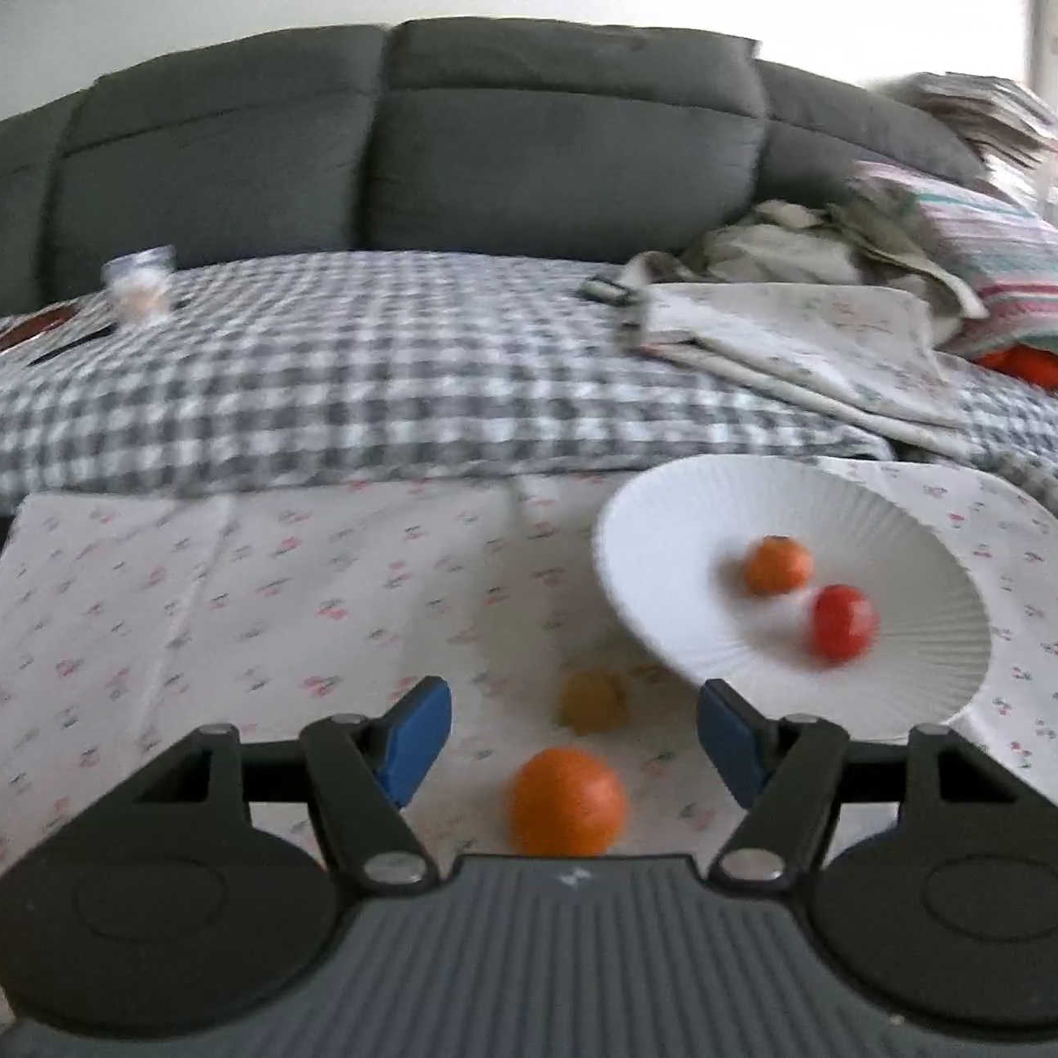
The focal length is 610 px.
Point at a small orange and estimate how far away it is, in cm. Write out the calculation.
Pixel: (779, 565)
Endpoints: (777, 536), (777, 596)
Apparent size = 596 − 536 = 60 px
Physical size ≈ 3.2 cm
Depth = focal length × physical size ÷ apparent size = 610 × 3.2 ÷ 60 = 32.5 cm
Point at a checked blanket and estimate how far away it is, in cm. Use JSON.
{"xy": [338, 375], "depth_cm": 38.3}
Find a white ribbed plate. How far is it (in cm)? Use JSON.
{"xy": [663, 522], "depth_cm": 32.3}
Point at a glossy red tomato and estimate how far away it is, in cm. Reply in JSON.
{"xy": [844, 622], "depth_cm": 26.7}
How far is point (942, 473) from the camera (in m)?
0.42
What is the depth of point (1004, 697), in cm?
26.8
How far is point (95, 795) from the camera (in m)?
0.18
